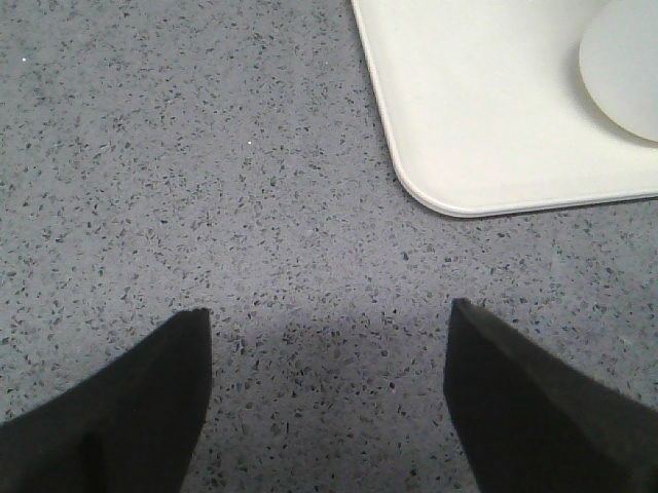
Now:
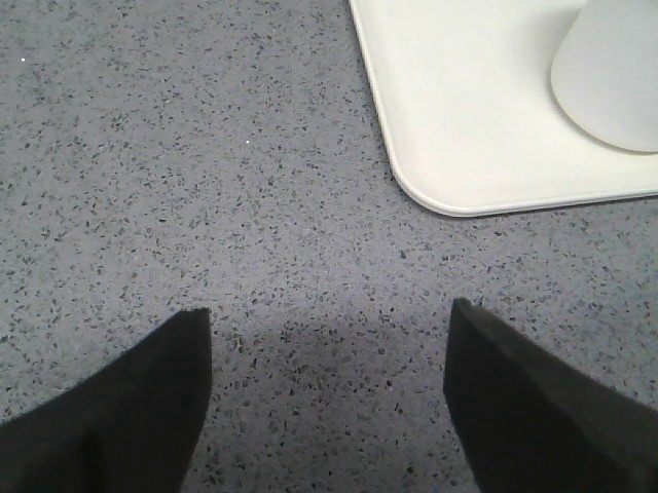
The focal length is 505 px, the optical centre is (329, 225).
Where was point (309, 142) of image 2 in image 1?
[312, 142]
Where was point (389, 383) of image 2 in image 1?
[392, 385]
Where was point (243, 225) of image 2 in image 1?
[245, 226]
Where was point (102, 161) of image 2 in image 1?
[103, 162]
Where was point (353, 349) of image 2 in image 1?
[355, 351]
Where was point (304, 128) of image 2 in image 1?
[306, 129]
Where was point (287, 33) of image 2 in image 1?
[289, 33]
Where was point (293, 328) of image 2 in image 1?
[296, 329]
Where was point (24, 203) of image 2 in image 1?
[25, 204]
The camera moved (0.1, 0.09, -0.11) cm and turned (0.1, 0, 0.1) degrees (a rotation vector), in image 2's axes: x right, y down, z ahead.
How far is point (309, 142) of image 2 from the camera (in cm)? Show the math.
Same point in image 1: (312, 142)
Lens distortion: small
With the camera's turn undone = (312, 142) rotated by (-0.1, 0, -0.1) degrees = (312, 143)
Disparity in x = 312 − 309 = 3 px, too small to triangulate
Depth by eye ≈ 26.6 cm
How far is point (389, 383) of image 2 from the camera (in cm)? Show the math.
Same point in image 1: (392, 385)
Lens distortion: small
With the camera's turn undone = (392, 385) rotated by (-0.1, 0, -0.1) degrees = (392, 386)
Disparity in x = 392 − 389 = 3 px, too small to triangulate
Depth by eye ≈ 21.4 cm
